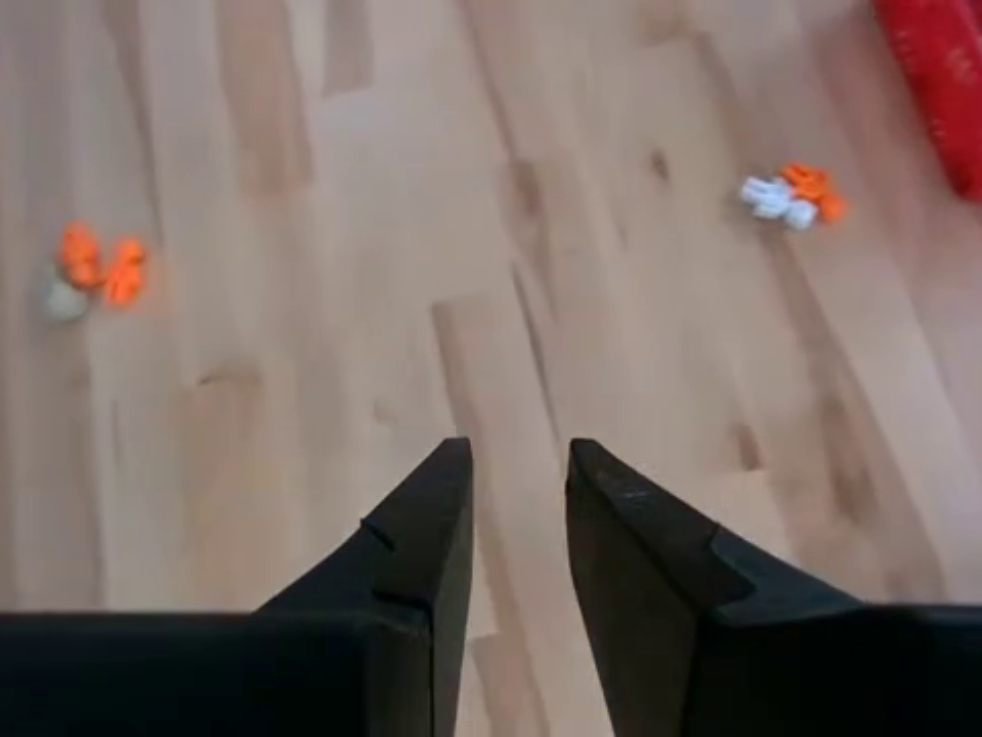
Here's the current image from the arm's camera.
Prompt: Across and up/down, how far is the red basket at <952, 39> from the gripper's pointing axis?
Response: You'd move 19.9 centimeters to the right and 8.7 centimeters up.

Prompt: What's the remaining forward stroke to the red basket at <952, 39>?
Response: The red basket at <952, 39> is 22.5 centimeters ahead.

